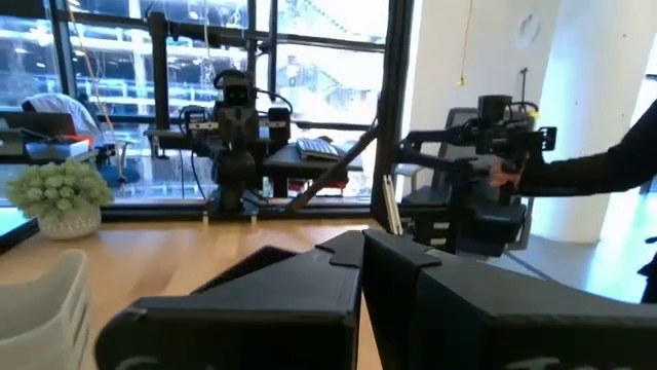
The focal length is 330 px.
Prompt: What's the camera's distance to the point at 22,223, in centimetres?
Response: 60.4 cm

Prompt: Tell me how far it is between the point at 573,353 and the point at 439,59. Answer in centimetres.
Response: 329.5 cm

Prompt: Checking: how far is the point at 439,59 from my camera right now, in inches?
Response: 116.6 in

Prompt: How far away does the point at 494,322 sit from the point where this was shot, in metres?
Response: 0.036 m

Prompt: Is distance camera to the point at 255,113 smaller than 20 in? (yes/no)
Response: No

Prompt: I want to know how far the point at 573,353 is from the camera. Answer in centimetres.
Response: 3.6 cm

